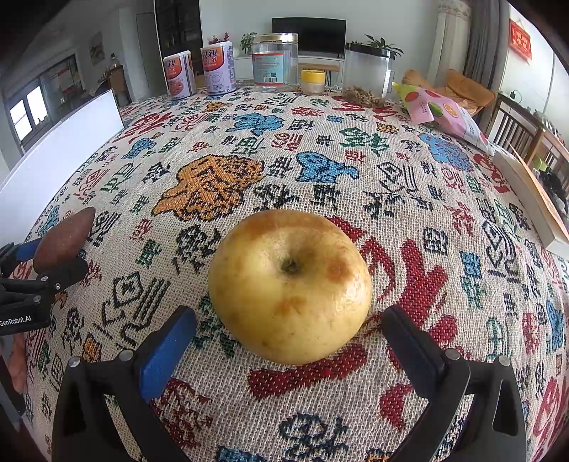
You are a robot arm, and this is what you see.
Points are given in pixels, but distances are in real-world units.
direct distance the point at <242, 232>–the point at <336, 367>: 8 centimeters
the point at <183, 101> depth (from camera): 36 centimeters
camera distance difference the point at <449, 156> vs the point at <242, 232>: 13 centimeters
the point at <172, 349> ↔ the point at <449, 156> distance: 35 centimeters
